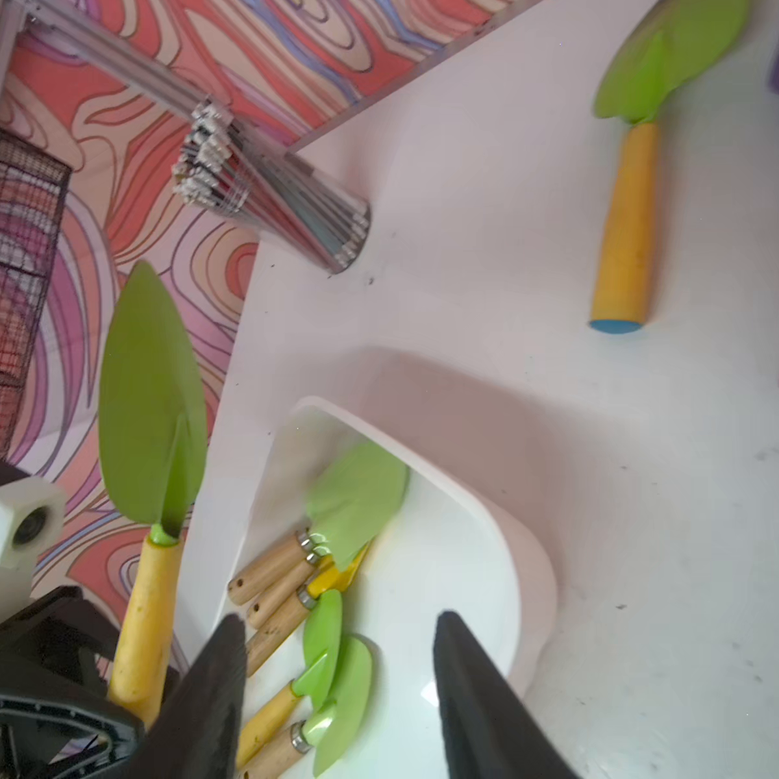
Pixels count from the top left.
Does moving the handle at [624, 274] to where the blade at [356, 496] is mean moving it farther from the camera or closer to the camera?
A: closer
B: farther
B

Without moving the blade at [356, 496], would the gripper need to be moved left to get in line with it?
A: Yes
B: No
B

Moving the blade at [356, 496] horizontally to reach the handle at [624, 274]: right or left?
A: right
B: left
A

